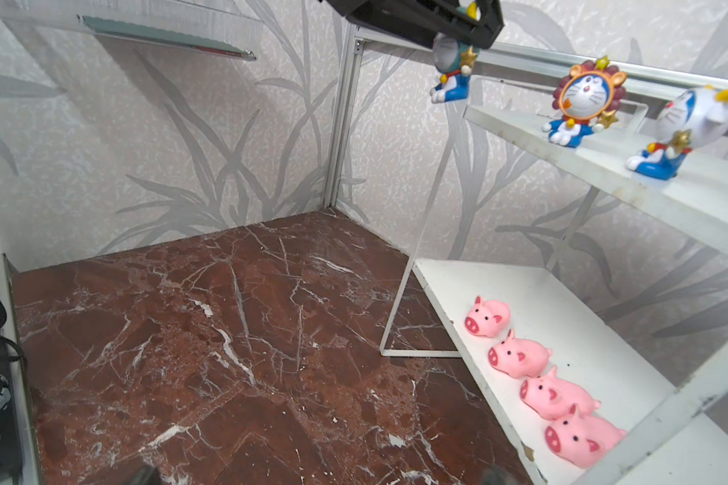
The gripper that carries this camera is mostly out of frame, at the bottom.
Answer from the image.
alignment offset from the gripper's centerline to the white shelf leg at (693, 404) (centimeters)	right by 17.3, then down by 2.8
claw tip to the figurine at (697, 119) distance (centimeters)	25.3
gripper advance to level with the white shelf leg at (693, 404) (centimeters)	5.3
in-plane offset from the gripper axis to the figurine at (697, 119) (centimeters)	right by 20.1, then up by 7.9
